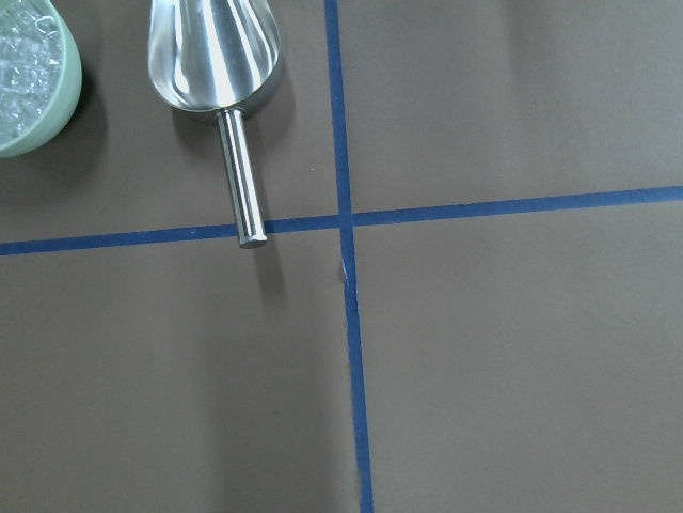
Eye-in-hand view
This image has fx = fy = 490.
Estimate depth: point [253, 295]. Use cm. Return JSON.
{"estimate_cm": 37.4}

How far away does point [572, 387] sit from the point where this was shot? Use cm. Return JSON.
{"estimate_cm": 35.0}

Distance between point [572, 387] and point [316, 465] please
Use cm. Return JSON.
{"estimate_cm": 19.2}

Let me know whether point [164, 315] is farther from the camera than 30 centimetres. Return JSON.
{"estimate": true}

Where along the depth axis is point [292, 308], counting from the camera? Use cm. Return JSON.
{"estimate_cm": 37.1}

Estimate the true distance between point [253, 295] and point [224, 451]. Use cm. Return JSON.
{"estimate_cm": 11.8}

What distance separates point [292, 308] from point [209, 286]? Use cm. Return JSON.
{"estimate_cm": 6.6}

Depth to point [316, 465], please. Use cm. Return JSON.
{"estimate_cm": 36.1}

